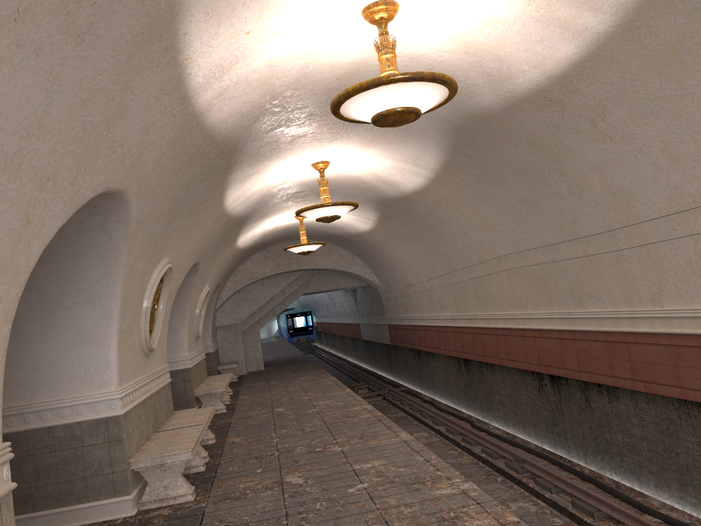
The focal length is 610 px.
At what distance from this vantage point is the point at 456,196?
9635 mm

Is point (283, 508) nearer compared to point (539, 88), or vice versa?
point (283, 508)

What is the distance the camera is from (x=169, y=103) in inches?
176

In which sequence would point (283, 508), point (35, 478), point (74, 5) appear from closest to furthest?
point (74, 5) < point (283, 508) < point (35, 478)

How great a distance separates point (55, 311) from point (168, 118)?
96.6 inches

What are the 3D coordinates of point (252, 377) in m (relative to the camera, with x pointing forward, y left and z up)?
(18.74, 3.03, -3.52)

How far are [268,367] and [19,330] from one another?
16.0 m

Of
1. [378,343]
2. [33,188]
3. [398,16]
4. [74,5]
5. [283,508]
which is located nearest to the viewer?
[74,5]

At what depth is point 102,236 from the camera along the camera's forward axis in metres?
5.49

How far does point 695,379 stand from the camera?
5987 mm

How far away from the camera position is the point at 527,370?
10048 millimetres

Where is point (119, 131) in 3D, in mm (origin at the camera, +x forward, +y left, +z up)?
(4039, 1537, 877)

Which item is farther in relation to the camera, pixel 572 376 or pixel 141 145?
pixel 572 376

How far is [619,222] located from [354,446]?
4031mm

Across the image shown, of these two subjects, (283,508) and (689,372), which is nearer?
(283,508)

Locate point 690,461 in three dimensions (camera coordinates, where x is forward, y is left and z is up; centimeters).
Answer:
(636, -356, -208)

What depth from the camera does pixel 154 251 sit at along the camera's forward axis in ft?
22.5

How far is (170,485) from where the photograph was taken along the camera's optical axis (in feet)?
20.1

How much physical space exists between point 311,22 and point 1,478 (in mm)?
3720

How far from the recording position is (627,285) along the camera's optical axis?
22.4 feet

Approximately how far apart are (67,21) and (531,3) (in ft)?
11.2

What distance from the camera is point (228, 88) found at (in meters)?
5.12

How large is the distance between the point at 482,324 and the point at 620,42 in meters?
7.33
